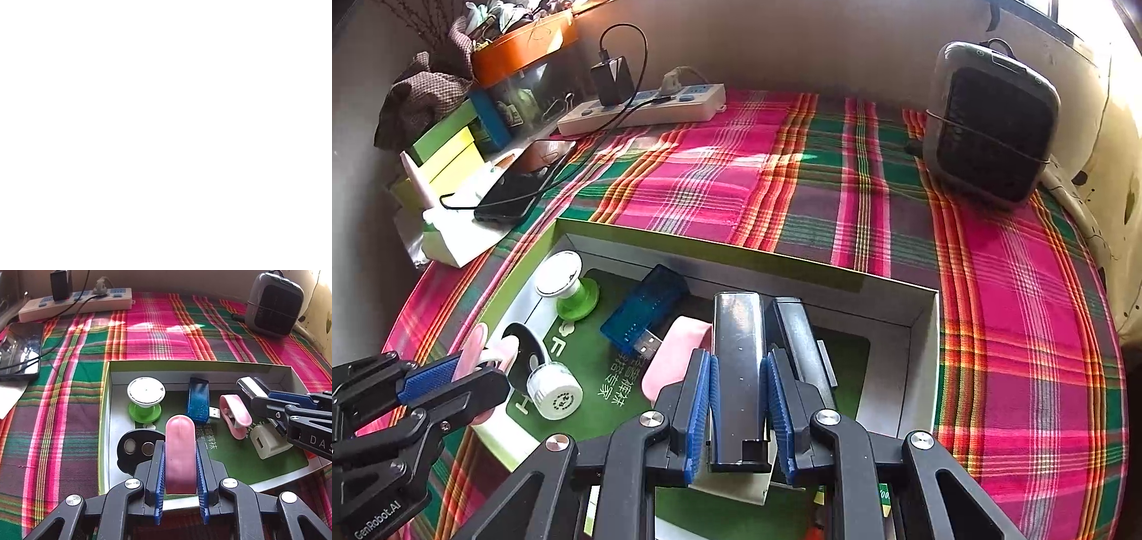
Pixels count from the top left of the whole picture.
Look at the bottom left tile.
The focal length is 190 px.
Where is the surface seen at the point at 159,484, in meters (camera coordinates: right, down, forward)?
(-0.003, 0.036, 0.083)

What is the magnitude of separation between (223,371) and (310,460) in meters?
0.156

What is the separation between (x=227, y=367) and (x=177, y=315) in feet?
0.666

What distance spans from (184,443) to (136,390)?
8.3 cm

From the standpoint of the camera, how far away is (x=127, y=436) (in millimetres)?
153

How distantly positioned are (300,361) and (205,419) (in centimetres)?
29.0

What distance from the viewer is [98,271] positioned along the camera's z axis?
40.0cm

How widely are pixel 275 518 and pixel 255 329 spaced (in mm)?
386

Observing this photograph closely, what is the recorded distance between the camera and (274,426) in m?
0.174

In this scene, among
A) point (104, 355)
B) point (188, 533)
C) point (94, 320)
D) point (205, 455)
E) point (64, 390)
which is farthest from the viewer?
point (94, 320)

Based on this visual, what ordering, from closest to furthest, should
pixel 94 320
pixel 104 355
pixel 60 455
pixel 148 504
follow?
1. pixel 148 504
2. pixel 60 455
3. pixel 104 355
4. pixel 94 320

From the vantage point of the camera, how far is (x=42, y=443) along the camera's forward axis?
16.4cm

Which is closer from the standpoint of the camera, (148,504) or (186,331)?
(148,504)

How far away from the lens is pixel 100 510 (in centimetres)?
7.0

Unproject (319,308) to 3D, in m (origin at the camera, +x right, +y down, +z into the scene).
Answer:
(0.501, -0.316, 0.426)

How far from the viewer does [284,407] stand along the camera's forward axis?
0.489 ft

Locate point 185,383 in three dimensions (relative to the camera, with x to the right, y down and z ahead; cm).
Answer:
(2.3, -2.5, 22.7)

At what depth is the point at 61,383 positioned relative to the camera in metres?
0.211

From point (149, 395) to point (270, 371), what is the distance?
0.172 meters

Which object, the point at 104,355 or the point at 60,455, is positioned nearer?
the point at 60,455

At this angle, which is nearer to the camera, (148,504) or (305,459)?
(148,504)

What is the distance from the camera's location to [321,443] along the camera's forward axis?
0.286 feet

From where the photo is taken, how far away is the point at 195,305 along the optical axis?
0.413 metres
